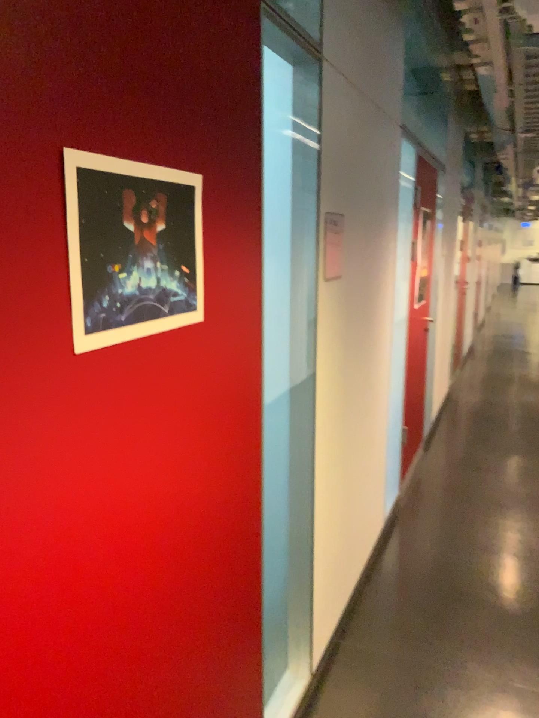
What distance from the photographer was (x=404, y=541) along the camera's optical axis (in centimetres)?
327

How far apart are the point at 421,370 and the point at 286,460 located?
2272mm

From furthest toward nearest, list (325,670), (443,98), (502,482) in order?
(443,98), (502,482), (325,670)

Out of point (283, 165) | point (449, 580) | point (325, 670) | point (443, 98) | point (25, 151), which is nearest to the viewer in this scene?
point (25, 151)

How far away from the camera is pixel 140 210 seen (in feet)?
3.21

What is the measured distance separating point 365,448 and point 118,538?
200 centimetres

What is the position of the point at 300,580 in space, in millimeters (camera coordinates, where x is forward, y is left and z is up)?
(2135, -113, -814)

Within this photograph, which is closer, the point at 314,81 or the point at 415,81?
the point at 314,81

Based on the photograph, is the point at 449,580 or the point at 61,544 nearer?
the point at 61,544

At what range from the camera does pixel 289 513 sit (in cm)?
207

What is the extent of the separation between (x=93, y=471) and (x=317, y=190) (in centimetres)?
126

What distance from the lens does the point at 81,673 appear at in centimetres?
93

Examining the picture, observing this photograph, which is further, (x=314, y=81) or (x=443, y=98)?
(x=443, y=98)

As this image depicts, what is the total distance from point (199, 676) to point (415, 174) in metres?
3.00

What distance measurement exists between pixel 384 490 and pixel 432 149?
2896mm

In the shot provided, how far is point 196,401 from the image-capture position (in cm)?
121

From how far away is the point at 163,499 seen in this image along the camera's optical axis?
1.12m

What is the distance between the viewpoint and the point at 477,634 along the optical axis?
2514 millimetres

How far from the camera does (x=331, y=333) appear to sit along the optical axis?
200 cm

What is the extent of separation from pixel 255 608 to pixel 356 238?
4.90 feet

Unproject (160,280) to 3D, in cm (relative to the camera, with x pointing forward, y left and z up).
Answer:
(105, 19, 12)

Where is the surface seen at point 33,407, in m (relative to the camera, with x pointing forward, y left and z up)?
(0.79, 0.31, -0.07)

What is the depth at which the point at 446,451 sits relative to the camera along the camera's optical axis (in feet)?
15.1
